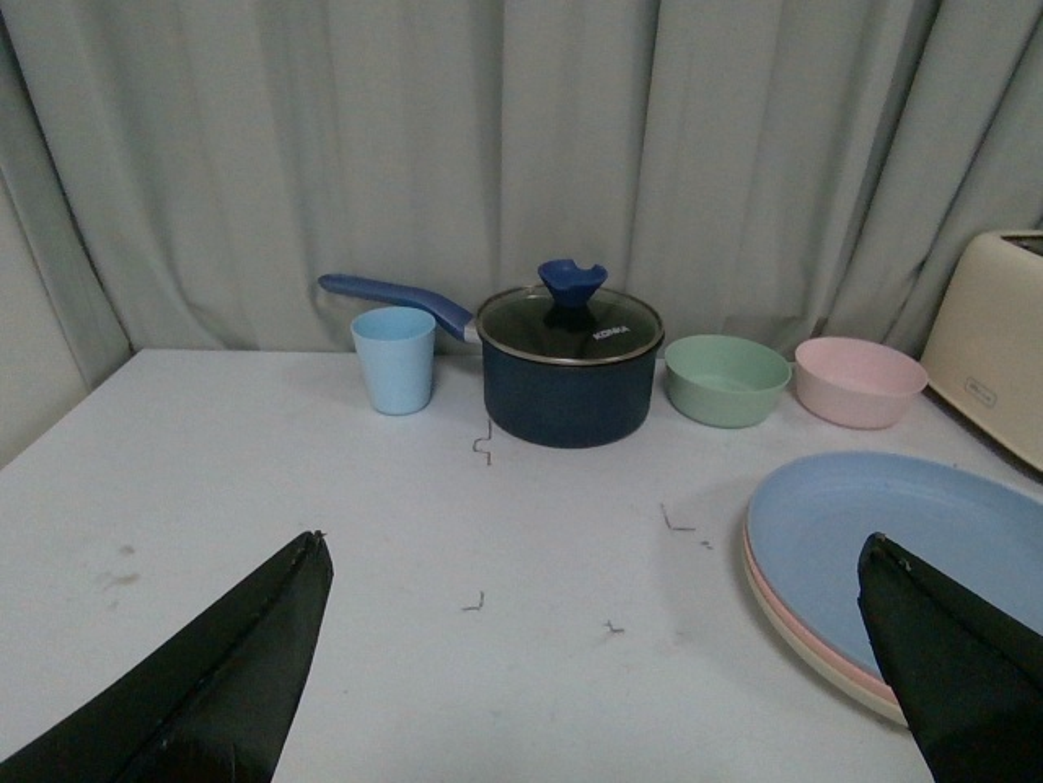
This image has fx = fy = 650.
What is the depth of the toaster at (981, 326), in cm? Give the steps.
Actual span ≈ 18.1 cm
Endpoints: (981, 235), (981, 429)
Span in the image = 429 - 235 = 194 px
Distance from the camera = focal length * actual span / span in the image = 650 * 18.1 / 194 = 60.6 cm
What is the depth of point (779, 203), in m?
0.612
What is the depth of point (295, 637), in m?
0.088
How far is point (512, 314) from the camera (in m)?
0.585
